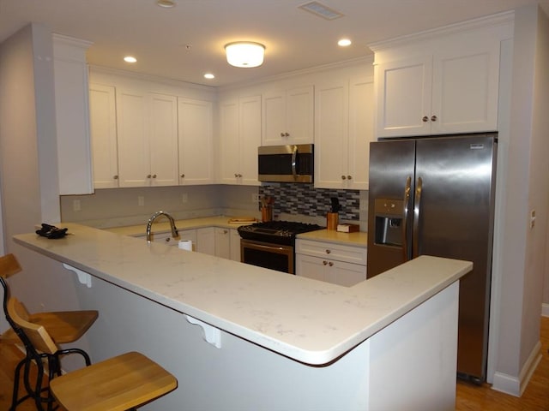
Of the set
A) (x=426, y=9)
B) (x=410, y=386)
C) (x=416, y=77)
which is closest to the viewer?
(x=410, y=386)

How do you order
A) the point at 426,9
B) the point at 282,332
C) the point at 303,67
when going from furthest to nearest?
1. the point at 303,67
2. the point at 426,9
3. the point at 282,332

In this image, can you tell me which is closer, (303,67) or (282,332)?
(282,332)

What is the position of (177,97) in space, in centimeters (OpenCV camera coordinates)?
(-105, -118, 443)

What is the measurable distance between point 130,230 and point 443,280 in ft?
10.9

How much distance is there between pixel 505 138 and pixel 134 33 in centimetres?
260

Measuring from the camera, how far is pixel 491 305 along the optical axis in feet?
8.89

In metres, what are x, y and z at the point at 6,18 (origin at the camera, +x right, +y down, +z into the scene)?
(-1.73, -1.21, 2.63)

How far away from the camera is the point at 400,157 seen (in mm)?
2889

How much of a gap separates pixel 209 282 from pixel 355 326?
2.13 ft

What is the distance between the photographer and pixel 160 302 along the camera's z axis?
4.64ft

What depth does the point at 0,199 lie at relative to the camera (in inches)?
135

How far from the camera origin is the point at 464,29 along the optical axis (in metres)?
2.70

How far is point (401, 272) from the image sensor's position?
1632 millimetres

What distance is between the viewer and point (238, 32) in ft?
9.30

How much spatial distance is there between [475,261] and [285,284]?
1692mm

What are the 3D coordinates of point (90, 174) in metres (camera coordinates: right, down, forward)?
(-1.42, -0.24, 3.15)

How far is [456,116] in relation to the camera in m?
2.79

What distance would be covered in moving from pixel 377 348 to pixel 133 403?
86 centimetres

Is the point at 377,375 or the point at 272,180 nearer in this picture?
the point at 377,375

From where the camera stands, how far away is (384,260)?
119 inches

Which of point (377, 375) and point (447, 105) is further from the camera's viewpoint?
point (447, 105)

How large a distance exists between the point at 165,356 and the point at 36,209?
5.47ft
